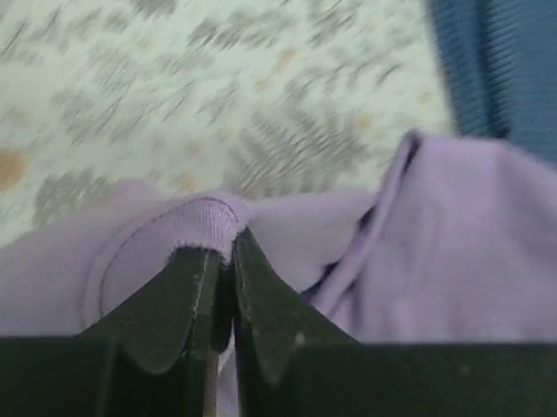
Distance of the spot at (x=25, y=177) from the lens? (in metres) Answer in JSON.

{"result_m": 0.432}

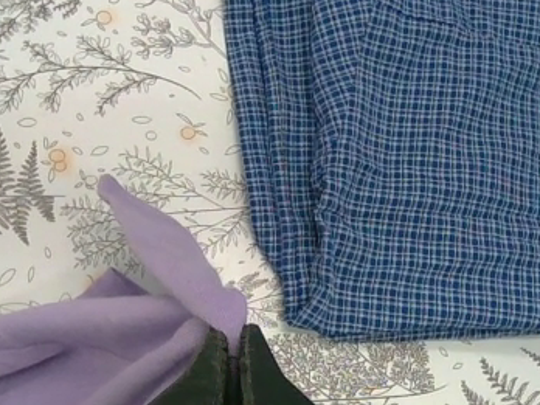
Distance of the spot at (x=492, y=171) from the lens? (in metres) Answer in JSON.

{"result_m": 0.374}

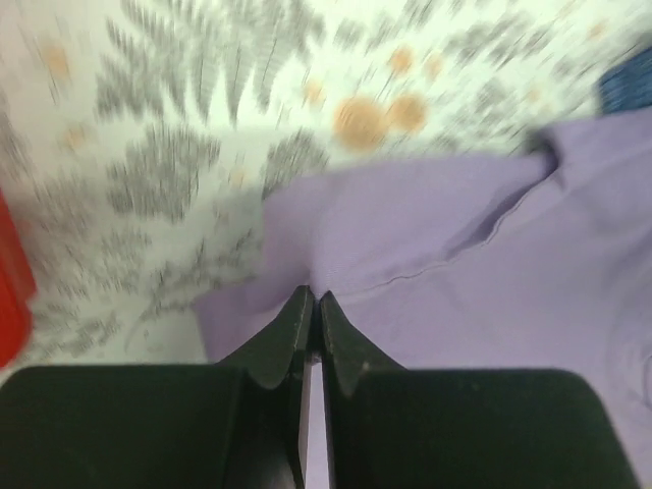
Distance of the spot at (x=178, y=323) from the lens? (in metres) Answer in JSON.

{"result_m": 0.265}

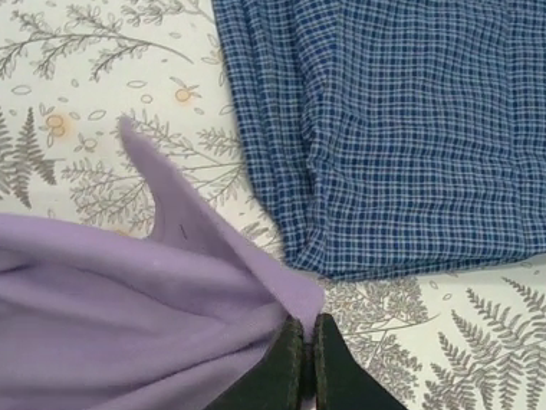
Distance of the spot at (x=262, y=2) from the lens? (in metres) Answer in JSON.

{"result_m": 0.391}

